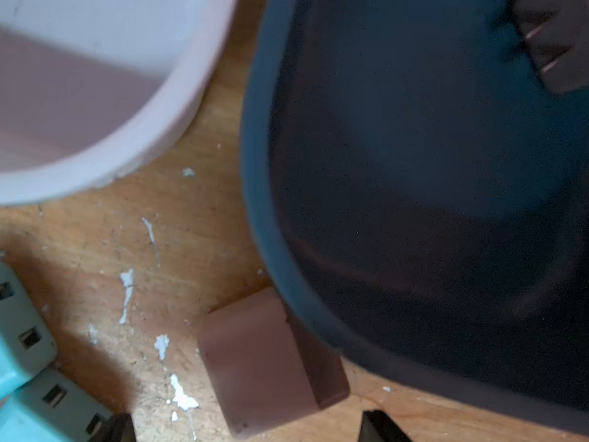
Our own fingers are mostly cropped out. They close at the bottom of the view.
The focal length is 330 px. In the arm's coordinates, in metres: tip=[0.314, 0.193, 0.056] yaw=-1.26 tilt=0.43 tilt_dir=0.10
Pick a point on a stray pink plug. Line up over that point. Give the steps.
Stray pink plug: pixel (260, 368)
Where the gripper would land: (244, 401)
Gap right in the picture ≈ 0.006 m
Gap up in the picture ≈ 0.011 m
Picture right, in the arm's axes = (cos(yaw), sin(yaw)) = (cos(-1.26), sin(-1.26)) = (0.306, -0.952)
Picture up, in the arm's axes = (-sin(yaw), cos(yaw)) = (0.952, 0.306)
Move = gap right · picture right + gap up · picture up = 0.006 · (0.306, -0.952) + 0.011 · (0.952, 0.306) = (0.012, -0.002) m
Goal = tip + move = (0.314, 0.193) + (0.012, -0.002) = (0.326, 0.191) m
Length of the move = √(0.012² + (-0.002)²) = 0.012 m
Lined up already (within 0.02 m)? 0.012 < 0.02, so yes
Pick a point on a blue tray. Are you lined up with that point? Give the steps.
Blue tray: pixel (420, 187)
Where the gripper would land: (244, 401)
Gap right in the picture ≈ 0.075 m
Gap up in the picture ≈ 0.070 m
Picture right, in the arm's axes = (cos(yaw), sin(yaw)) = (cos(-1.26), sin(-1.26)) = (0.306, -0.952)
Picture up, in the arm's axes = (-sin(yaw), cos(yaw)) = (0.952, 0.306)
Move = gap right · picture right + gap up · picture up = 0.075 · (0.306, -0.952) + 0.070 · (0.952, 0.306) = (0.090, -0.050) m
Goal = tip + move = (0.314, 0.193) + (0.090, -0.050) = (0.404, 0.143) m
Length of the move = √(0.090² + (-0.050)²) = 0.103 m
Lined up (within 0.02 m)? 0.103 ≥ 0.02, so no
